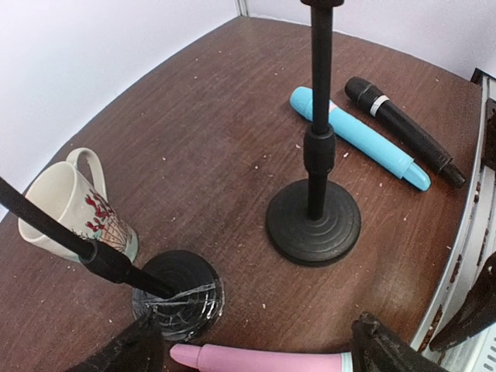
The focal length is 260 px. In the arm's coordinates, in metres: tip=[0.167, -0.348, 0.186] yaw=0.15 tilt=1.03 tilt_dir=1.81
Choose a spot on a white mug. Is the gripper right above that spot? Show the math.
White mug: at (60, 191)
Spot straight below the gripper: (283, 341)
Offset right in the image ~ -0.238 m
Offset up in the image ~ 0.130 m
Image right, in the arm's axes = (cos(yaw), sin(yaw)) = (cos(0.15), sin(0.15)) = (0.989, 0.149)
Image up, in the arm's axes = (-sin(yaw), cos(yaw)) = (-0.149, 0.989)
Move = offset right * image right + offset up * image up = -0.238 * (0.989, 0.149) + 0.130 * (-0.149, 0.989) = (-0.255, 0.093) m
Target = tip + move = (0.167, -0.348) + (-0.255, 0.093) = (-0.088, -0.255) m
Distance to move = sqrt((-0.255)**2 + 0.093**2) = 0.271 m
Lined up (within 0.02 m)? 0.271 >= 0.02, so no
